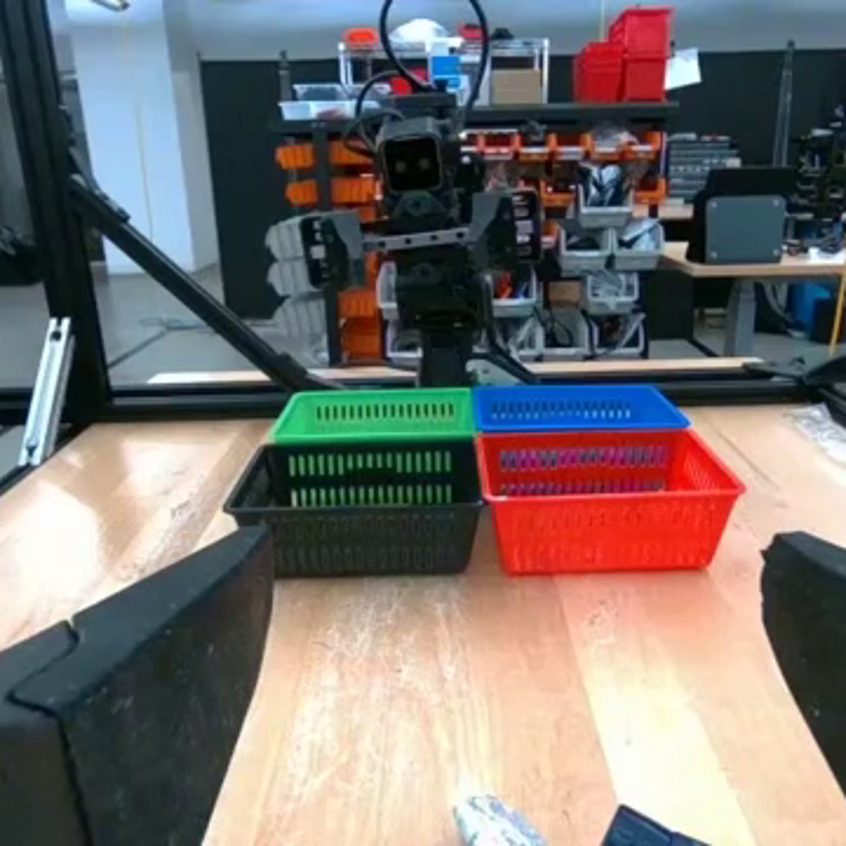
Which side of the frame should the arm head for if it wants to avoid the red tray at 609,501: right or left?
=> left
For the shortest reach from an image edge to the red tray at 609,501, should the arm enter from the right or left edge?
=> right
